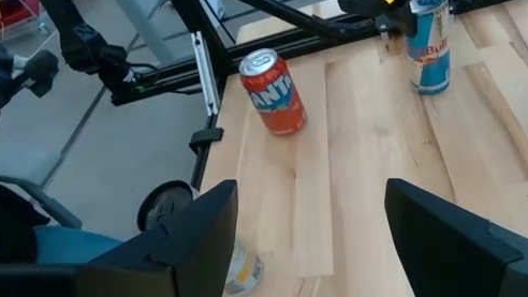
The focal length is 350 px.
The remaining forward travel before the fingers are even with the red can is 35.0cm.
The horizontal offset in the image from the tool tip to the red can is 3.5cm left.
